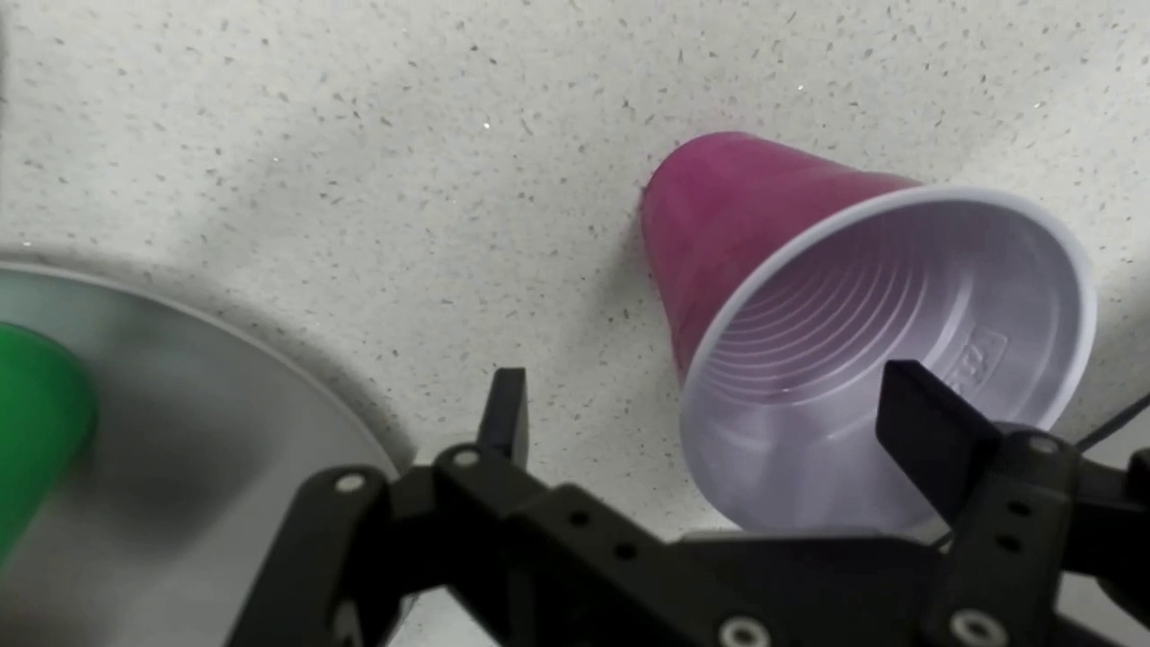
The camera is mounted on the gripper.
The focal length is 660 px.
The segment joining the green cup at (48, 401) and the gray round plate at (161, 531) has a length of nine centimetres.
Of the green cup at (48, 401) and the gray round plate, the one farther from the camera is the gray round plate.
